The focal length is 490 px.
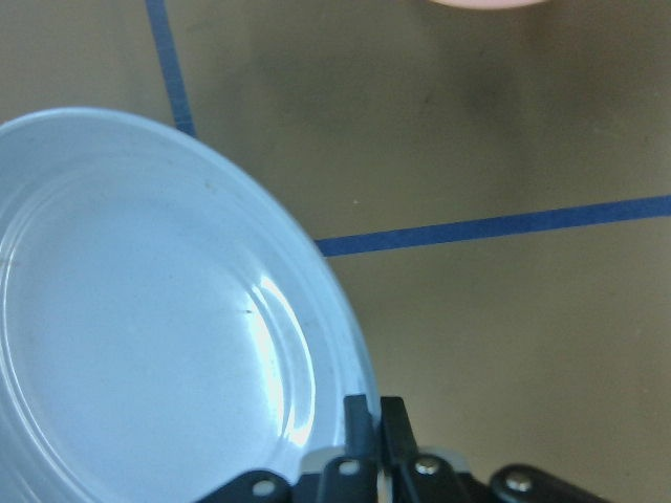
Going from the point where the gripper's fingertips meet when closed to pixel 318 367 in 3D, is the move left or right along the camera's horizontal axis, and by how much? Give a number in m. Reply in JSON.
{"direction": "left", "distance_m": 0.020}

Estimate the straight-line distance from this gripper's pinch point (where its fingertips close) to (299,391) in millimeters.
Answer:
49

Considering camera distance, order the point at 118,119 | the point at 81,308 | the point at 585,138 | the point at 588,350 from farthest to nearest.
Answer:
1. the point at 588,350
2. the point at 585,138
3. the point at 81,308
4. the point at 118,119

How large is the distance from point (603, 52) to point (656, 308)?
0.125m

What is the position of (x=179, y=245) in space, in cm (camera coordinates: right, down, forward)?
(-6.2, -0.3, 19.4)

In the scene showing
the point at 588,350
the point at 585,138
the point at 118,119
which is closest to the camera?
the point at 118,119

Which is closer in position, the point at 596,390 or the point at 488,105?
the point at 488,105

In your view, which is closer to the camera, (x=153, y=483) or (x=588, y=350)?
(x=153, y=483)

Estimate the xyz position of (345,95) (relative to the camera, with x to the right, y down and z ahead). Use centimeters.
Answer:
(0.4, -7.7, 23.7)

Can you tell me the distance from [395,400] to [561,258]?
136 mm

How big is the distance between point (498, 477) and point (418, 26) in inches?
7.59

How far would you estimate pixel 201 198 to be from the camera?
0.182 meters

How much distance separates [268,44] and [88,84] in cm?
10.0

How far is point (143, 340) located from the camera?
0.681ft

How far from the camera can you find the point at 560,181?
232mm

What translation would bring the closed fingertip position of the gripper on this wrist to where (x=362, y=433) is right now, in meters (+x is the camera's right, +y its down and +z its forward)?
(-0.005, -0.009, -0.029)

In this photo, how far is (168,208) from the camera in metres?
0.187

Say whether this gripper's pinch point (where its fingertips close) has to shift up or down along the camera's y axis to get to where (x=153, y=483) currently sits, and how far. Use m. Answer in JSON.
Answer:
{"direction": "down", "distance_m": 0.043}

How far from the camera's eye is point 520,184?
0.772 feet

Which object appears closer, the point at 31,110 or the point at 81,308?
the point at 81,308

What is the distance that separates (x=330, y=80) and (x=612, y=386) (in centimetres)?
21.3

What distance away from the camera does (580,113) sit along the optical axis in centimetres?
22.3

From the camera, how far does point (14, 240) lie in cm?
19.6

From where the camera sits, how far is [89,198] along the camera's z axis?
0.188 m

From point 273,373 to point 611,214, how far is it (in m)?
0.175

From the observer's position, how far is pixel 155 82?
24.9cm

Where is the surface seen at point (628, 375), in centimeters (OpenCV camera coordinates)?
(15.0, 6.3, 25.0)
